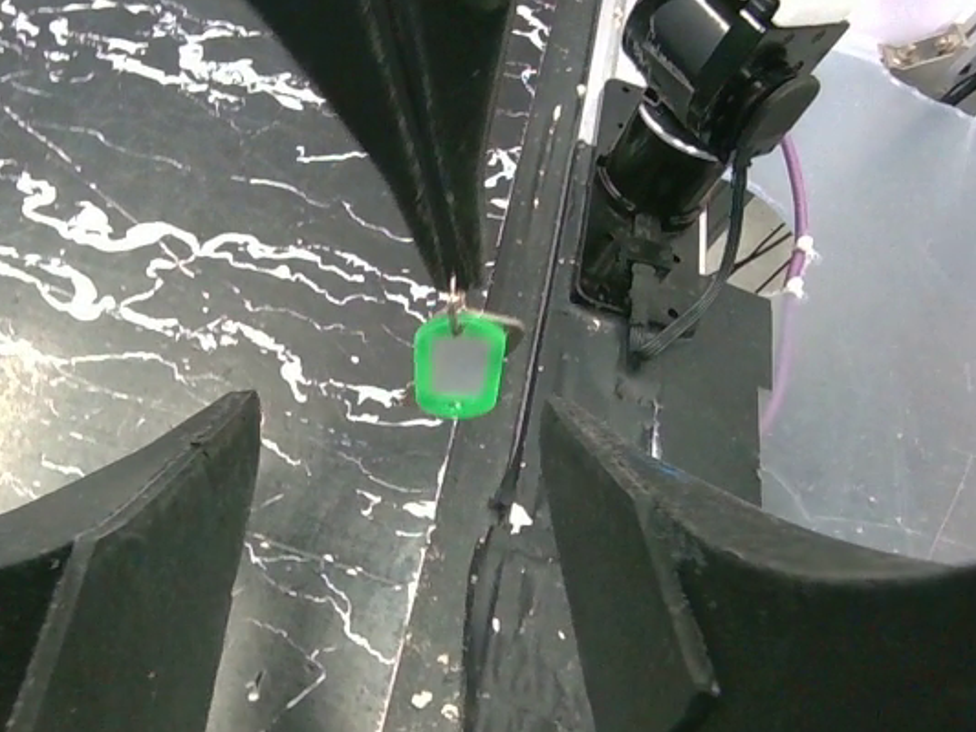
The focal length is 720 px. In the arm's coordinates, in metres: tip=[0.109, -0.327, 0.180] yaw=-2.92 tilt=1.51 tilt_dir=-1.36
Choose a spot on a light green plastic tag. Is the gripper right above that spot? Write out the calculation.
Light green plastic tag: at (455, 365)
Going straight down, the gripper lands at: (322, 612)
Offset right in the picture: about 0.015 m
Offset up in the picture: about 0.021 m
Picture right, in the arm's axes = (cos(yaw), sin(yaw)) = (cos(-2.92), sin(-2.92)) = (-0.976, -0.220)
Picture up, in the arm's axes = (-sin(yaw), cos(yaw)) = (0.220, -0.976)
Move = offset right * picture right + offset up * picture up = 0.015 * (-0.976, -0.220) + 0.021 * (0.220, -0.976) = (-0.010, -0.024) m
Goal = tip + move = (0.109, -0.327) + (-0.010, -0.024) = (0.099, -0.351) m
Distance to move = sqrt((-0.010)^2 + (-0.024)^2) = 0.026 m
Lined up (within 0.02 m)? 0.026 >= 0.02, so no
